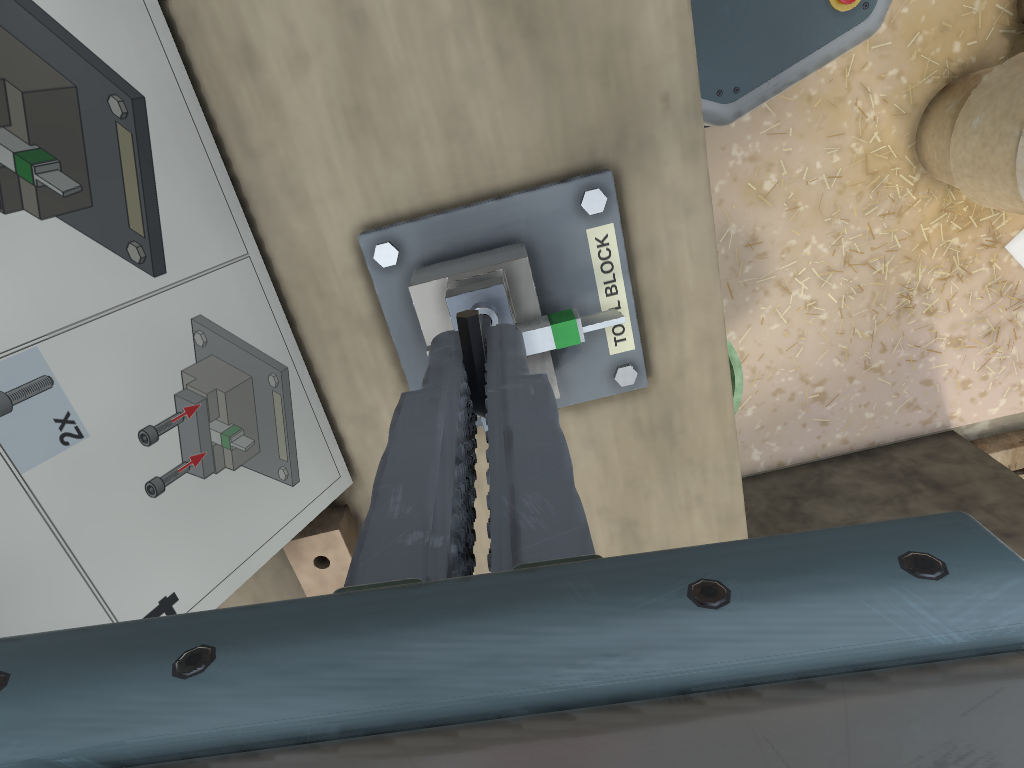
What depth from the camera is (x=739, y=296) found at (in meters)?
1.249

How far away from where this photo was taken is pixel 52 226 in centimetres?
23.9

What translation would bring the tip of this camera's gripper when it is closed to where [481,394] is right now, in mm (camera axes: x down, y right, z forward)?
(10, 2, -29)

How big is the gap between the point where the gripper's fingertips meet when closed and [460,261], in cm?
11.7

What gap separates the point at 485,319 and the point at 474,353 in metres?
0.088

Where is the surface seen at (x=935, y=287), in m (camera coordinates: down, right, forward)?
(-0.193, 0.847, 1.260)

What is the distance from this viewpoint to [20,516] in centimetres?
23.0

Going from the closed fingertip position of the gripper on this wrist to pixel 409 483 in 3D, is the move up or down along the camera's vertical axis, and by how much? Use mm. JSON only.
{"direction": "down", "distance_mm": 26}

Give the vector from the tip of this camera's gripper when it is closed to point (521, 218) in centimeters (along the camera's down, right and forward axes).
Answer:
(-7.5, 1.5, 10.5)

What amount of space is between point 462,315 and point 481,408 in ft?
0.093

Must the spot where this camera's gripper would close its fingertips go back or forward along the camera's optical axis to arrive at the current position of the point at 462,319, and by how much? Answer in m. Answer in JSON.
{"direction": "back", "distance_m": 0.038}

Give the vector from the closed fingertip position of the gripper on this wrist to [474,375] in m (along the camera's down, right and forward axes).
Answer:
(0.005, 0.000, -0.031)

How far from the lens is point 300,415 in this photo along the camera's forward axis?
1.121ft

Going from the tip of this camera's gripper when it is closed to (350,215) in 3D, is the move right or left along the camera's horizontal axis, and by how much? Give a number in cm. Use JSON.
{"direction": "left", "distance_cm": 7.1}

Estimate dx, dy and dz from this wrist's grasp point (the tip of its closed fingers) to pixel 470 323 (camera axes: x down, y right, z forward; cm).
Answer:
(-0.9, -0.1, -3.8)

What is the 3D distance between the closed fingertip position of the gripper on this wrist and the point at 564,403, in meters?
0.155

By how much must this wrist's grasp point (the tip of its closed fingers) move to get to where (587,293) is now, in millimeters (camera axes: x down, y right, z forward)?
(-40, 50, 123)

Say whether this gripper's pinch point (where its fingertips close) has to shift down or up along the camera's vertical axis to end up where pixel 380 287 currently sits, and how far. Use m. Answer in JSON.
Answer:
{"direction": "up", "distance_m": 0.042}

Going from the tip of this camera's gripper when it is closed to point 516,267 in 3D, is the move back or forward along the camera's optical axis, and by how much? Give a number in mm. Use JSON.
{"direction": "forward", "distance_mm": 81}
